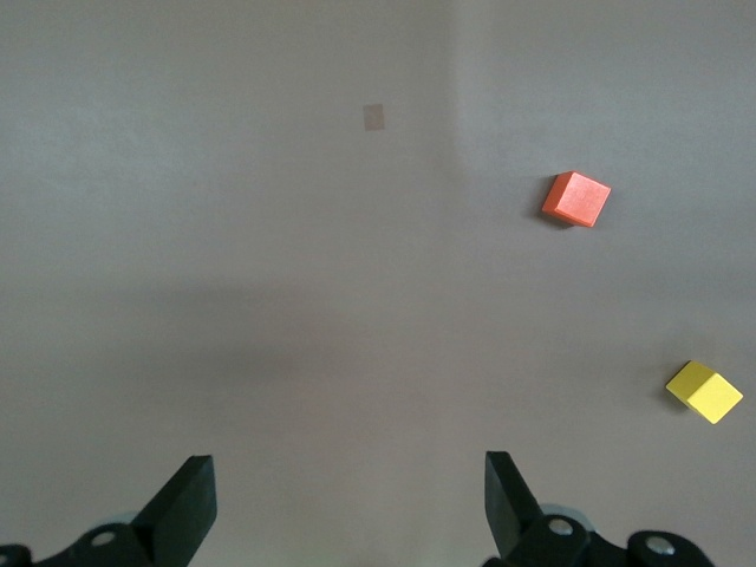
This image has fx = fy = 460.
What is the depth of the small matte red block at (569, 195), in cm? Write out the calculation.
Real size ≈ 6.1 cm
Edges: (551, 187), (600, 210)
Size in pixels = √((600 − 551)² + (210 − 187)²) = 54 px
Depth = focal length × real size ÷ size in pixels = 460 × 6.1 ÷ 54 = 52.0 cm
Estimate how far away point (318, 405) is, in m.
0.613
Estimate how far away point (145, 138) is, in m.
0.552
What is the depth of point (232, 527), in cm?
65.0
